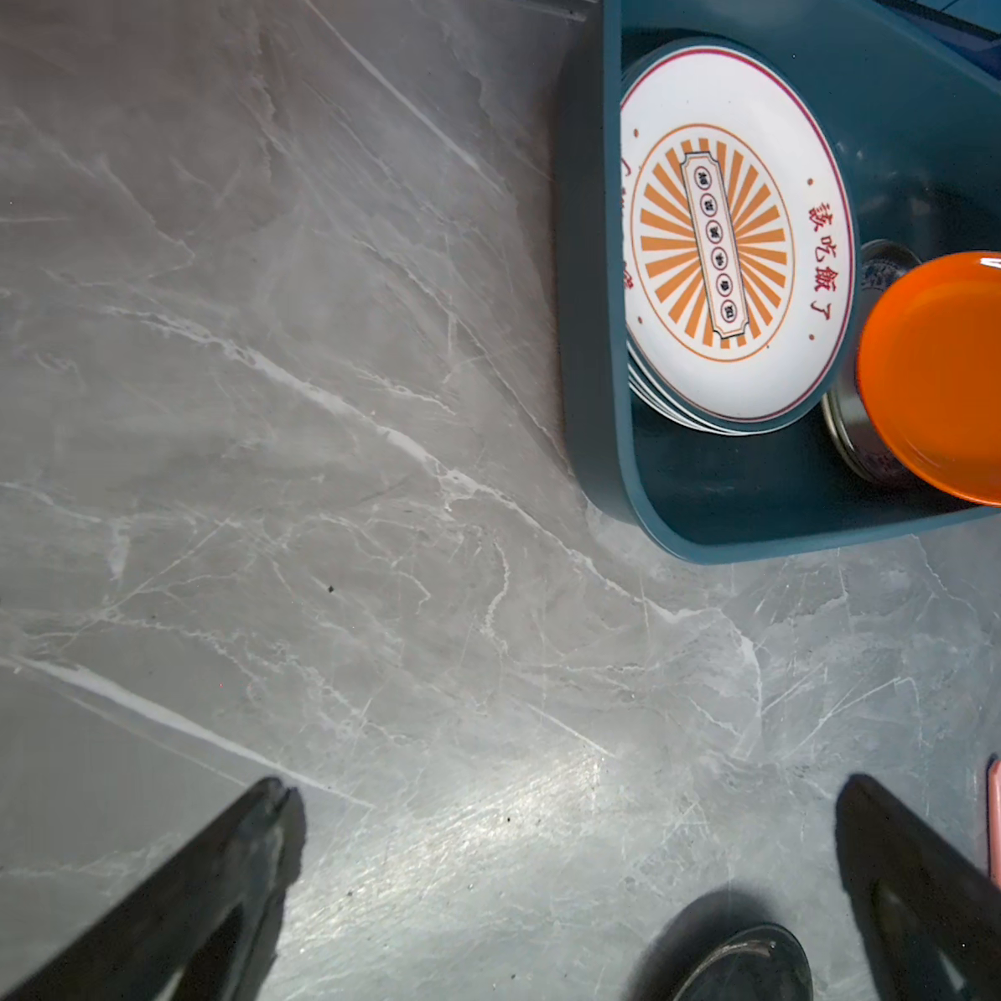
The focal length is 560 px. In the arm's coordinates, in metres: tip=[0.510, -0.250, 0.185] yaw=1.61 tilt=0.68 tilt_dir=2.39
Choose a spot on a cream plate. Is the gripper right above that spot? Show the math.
Cream plate: at (734, 210)
Going straight down, the gripper lands at: (363, 617)
Error right in the picture ≈ 0.181 m
Error up in the picture ≈ 0.187 m
Picture right, in the arm's axes = (cos(yaw), sin(yaw)) = (cos(1.61), sin(1.61)) = (-0.039, 0.999)
Picture up, in the arm's axes = (-sin(yaw), cos(yaw)) = (-0.999, -0.039)
Move = error right × picture right + error up × picture up = 0.181 × (-0.039, 0.999) + 0.187 × (-0.999, -0.039) = (-0.194, 0.174) m
Target = tip + move = (0.510, -0.250) + (-0.194, 0.174) = (0.316, -0.076) m
Length of the move = √((-0.194)² + 0.174²) = 0.261 m
Lined up (within 0.02 m)? 0.261 ≥ 0.02, so no
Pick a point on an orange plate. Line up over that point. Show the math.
Orange plate: at (986, 328)
Going straight down, the gripper lands at: (363, 617)
Error right in the picture ≈ 0.355 m
Error up in the picture ≈ 0.141 m
Picture right, in the arm's axes = (cos(yaw), sin(yaw)) = (cos(1.61), sin(1.61)) = (-0.039, 0.999)
Picture up, in the arm's axes = (-sin(yaw), cos(yaw)) = (-0.999, -0.039)
Move = error right × picture right + error up × picture up = 0.355 × (-0.039, 0.999) + 0.141 × (-0.999, -0.039) = (-0.155, 0.349) m
Target = tip + move = (0.510, -0.250) + (-0.155, 0.349) = (0.355, 0.099) m
Length of the move = √((-0.155)² + 0.349²) = 0.382 m
Lined up to begin with (within 0.02 m)? 0.382 ≥ 0.02, so no
